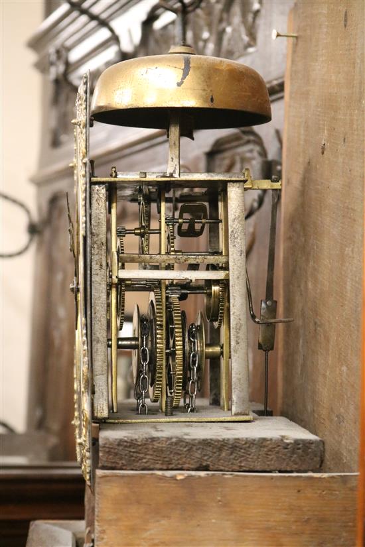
Prompt: how long the clock mechanism gear located at x=174, y=351 in real life
Response: 8.0 cm

Prompt: How long is the brass bell located at x=180, y=92 at its longest point?
Response: 12.4 cm

Prompt: What is the longest measurement of the brass gear wheel located at x=158, y=344?
Response: 8.2 cm

